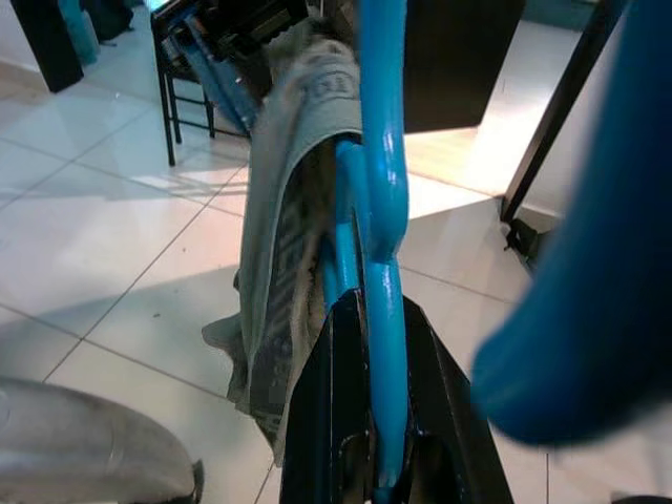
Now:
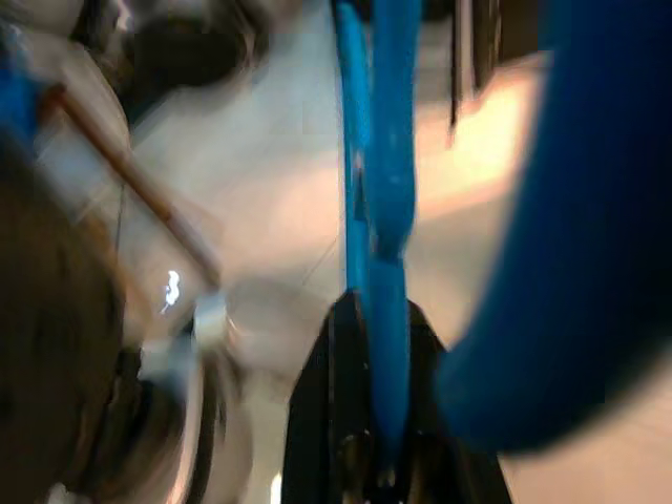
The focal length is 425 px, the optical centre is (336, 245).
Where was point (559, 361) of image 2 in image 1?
on the gripper
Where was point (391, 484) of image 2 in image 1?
on the gripper
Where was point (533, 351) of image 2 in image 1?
on the gripper
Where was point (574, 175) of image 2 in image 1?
on the gripper
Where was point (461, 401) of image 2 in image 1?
on the gripper
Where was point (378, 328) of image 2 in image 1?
on the gripper
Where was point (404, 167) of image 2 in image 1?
on the gripper
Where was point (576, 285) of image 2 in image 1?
on the gripper
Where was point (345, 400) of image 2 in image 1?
on the gripper
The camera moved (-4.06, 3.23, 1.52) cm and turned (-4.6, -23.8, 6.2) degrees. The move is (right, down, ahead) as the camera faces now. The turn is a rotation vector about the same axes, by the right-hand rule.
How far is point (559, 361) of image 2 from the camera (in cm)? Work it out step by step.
In image 1: it moves with the camera, so can't triangulate
Depth by eye ≈ 4.7 cm
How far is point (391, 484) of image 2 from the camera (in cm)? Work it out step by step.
In image 1: it moves with the camera, so can't triangulate
Depth by eye ≈ 6.9 cm
